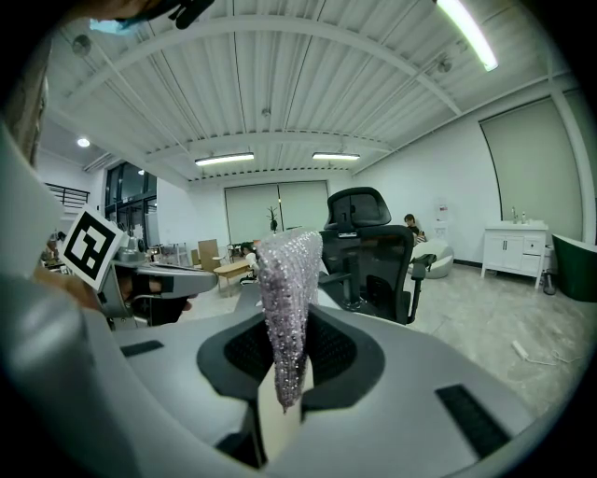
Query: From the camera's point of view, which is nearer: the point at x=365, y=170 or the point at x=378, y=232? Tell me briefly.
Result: The point at x=378, y=232 sits closer.
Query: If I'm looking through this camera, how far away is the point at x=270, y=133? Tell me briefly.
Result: The camera is 2.31 m from the point at x=270, y=133.
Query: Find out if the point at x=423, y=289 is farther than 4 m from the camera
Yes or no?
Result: no
